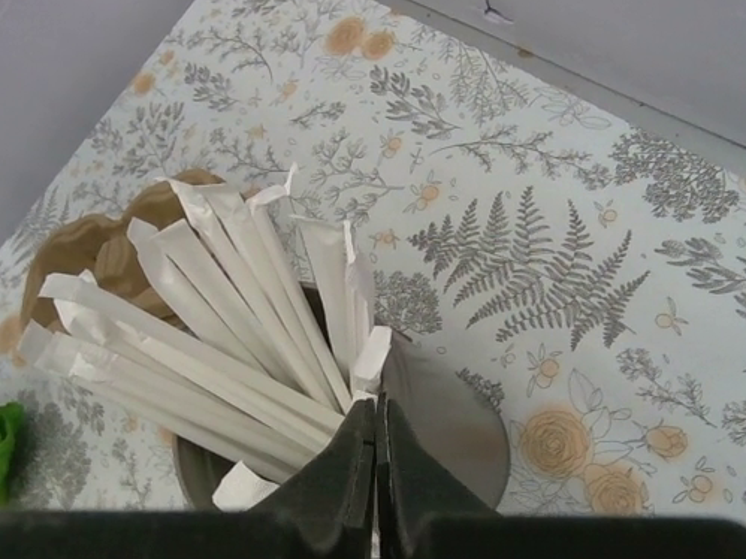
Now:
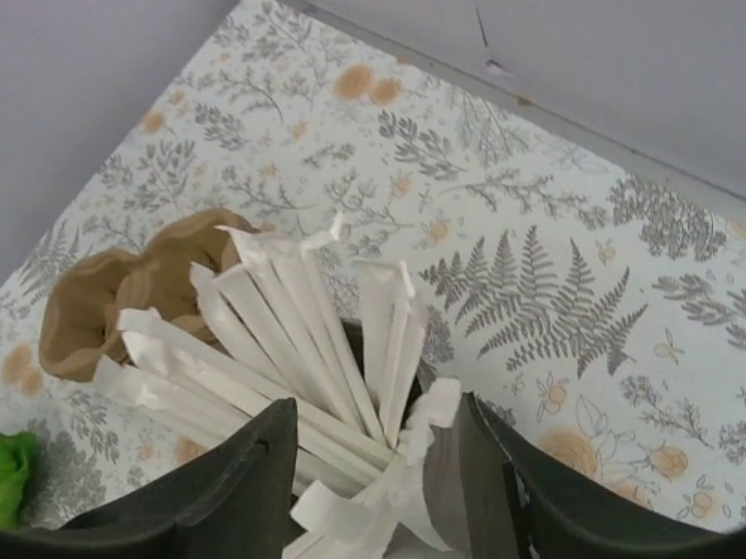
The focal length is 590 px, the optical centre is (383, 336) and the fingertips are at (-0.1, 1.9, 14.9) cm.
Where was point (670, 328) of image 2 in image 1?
[673, 296]
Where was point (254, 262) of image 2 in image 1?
[199, 218]
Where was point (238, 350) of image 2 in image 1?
[189, 317]
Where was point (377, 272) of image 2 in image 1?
[322, 233]
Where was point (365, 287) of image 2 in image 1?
[313, 249]
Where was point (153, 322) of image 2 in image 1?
[82, 287]
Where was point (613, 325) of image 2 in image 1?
[611, 293]
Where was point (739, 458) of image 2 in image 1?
[743, 438]
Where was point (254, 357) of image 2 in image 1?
[211, 326]
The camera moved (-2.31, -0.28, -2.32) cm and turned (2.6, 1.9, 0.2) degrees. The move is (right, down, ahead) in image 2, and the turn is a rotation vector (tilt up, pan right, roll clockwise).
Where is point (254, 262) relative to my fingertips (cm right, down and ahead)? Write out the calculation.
Match in image 1: (199, 218)
Lens distortion: small
Without the rotation = (199, 218) rotated by (-2.6, -1.9, -0.2) degrees = (179, 245)
Disparity in x = 179 - 254 = -75 px
Pixels from centre = 179 - 383 = -204 px
Depth = (focal length × move right - pixels from centre × move ahead) / disparity = (590 × (-2.31) - (-204) × (-2.32)) / (-75) = (-1362.9 - 473.28) / (-75) = -1836.18 / (-75) = 24.5 cm
Right of the camera = (x - centre x) × depth / focal length = (254 - 383) × 24.5 / 590 = -5.4 cm
Down from the camera = (y - centre y) × depth / focal length = (262 - 336) × 24.5 / 590 = -3.1 cm
From the fingertips = (right, down, depth) - fingertips = (-5.4, -3.1, 24.5) - (-0.1, 1.9, 14.9) = (-5.3, -5.0, 9.6) cm
Between the fingers? no
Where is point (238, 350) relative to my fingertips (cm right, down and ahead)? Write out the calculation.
Match in image 1: (189, 317)
Lens distortion: small
Without the rotation = (189, 317) rotated by (-2.6, -1.9, -0.2) degrees = (167, 344)
Disparity in x = 167 - 238 = -71 px
Pixels from centre = 167 - 383 = -216 px
Depth = (focal length × move right - pixels from centre × move ahead) / disparity = (590 × (-2.31) - (-216) × (-2.32)) / (-71) = (-1362.9 - 501.12) / (-71) = -1864.02 / (-71) = 26.3 cm
Right of the camera = (x - centre x) × depth / focal length = (238 - 383) × 26.3 / 590 = -6.5 cm
Down from the camera = (y - centre y) × depth / focal length = (350 - 336) × 26.3 / 590 = 0.6 cm
From the fingertips = (right, down, depth) - fingertips = (-6.5, 0.6, 26.3) - (-0.1, 1.9, 14.9) = (-6.4, -1.3, 11.4) cm
Between the fingers? no
